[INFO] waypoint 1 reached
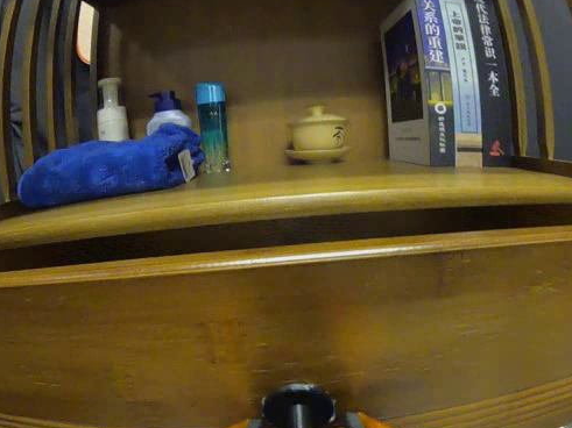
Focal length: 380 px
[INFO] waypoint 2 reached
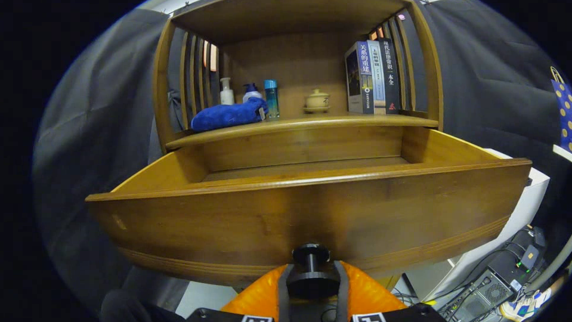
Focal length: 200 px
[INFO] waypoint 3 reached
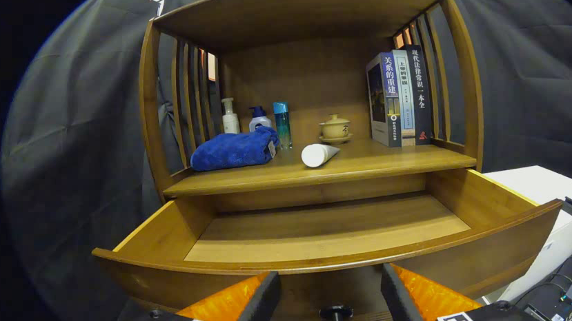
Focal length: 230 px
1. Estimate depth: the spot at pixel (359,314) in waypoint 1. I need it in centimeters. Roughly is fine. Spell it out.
Thirteen centimetres
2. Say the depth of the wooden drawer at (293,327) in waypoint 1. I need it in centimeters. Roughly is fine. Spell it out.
Thirteen centimetres
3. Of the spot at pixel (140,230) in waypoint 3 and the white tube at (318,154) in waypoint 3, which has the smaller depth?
The spot at pixel (140,230) in waypoint 3
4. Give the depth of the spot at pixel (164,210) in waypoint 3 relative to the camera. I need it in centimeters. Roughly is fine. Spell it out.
Thirty-three centimetres
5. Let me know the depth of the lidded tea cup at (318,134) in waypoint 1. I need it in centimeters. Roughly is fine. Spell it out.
Forty-seven centimetres
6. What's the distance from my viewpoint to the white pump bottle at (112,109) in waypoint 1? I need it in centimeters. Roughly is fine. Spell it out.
Fifty-one centimetres
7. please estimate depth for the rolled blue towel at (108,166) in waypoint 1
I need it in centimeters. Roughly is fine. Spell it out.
Thirty-three centimetres
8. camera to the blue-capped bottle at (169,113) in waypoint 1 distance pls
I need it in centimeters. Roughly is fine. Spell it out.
Fifty-one centimetres
